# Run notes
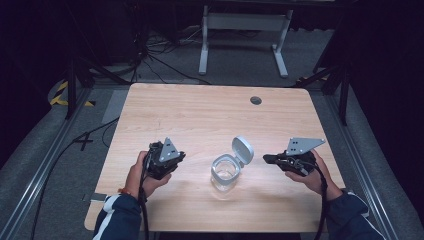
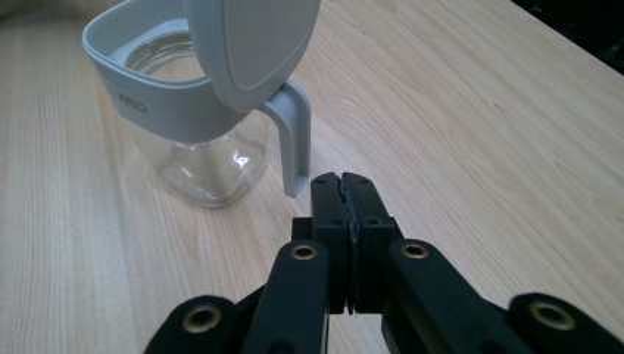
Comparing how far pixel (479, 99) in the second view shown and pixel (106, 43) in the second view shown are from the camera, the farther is pixel (479, 99) in the second view shown.
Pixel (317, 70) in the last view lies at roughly thirty-one centimetres from the camera.
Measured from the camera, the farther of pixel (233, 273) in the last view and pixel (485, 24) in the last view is pixel (485, 24) in the last view.
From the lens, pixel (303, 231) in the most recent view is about nine centimetres away.
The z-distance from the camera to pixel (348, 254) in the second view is eight centimetres.
